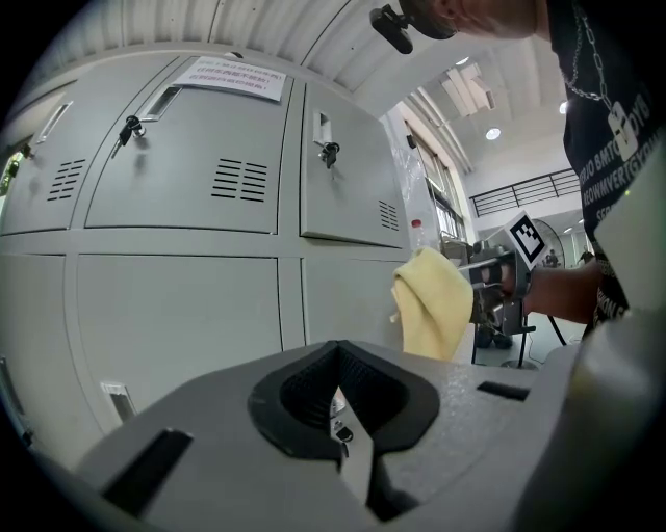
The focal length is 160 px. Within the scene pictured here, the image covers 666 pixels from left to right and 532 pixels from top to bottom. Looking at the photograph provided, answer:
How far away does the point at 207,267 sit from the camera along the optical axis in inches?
5.72

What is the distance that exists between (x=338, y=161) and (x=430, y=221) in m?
0.60

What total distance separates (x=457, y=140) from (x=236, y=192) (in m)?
6.11

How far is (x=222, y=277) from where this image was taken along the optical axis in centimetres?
15.3

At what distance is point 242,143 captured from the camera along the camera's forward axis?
0.18 metres

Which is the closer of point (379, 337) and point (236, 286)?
point (236, 286)

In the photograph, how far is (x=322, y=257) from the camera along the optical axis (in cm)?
22.9

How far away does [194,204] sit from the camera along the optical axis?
14.1 centimetres

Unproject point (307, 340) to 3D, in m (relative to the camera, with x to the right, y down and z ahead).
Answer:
(-0.036, 0.103, 0.200)

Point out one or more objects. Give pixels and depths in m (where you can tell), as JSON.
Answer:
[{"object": "cloth", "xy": [431, 307], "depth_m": 0.144}, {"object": "lockers", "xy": [177, 186]}]

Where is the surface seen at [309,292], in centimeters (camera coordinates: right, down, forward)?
(-3.4, 3.8, 21.1)

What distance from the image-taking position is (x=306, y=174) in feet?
0.71

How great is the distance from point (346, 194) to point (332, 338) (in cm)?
23.6

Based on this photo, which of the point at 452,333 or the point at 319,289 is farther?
the point at 319,289

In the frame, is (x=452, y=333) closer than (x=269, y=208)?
Yes

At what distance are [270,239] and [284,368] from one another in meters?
0.16

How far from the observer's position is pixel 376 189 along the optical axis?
1.051 feet

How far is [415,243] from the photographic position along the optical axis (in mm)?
467
